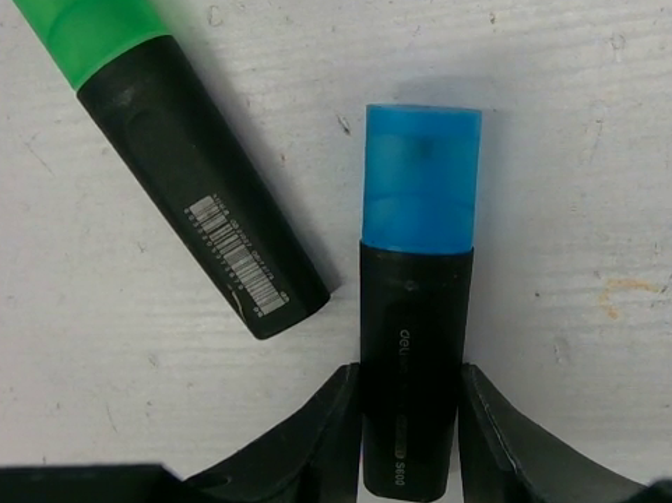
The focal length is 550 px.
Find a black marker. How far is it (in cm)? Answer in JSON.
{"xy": [421, 148], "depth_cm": 11.5}
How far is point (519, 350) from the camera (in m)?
0.146
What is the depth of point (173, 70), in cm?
12.4
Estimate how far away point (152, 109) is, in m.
0.123
